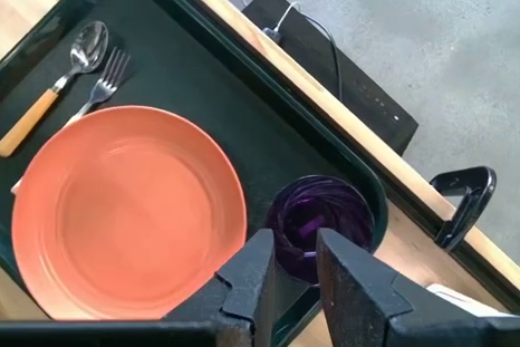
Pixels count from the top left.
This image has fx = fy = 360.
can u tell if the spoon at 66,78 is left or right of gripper left
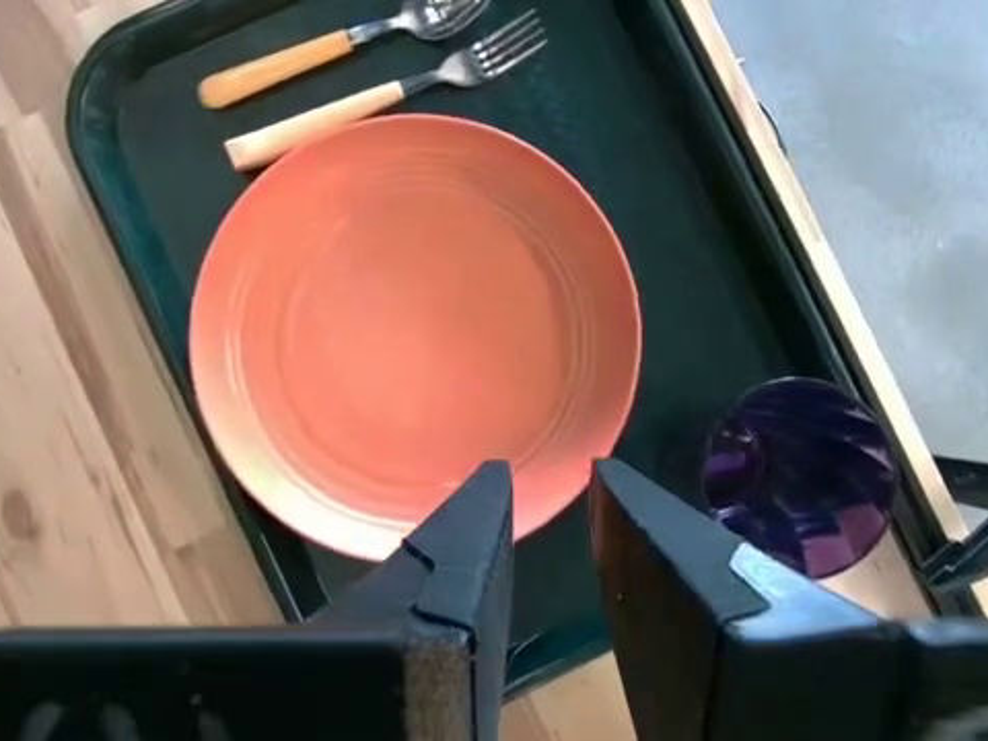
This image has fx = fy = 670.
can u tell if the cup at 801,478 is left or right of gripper right
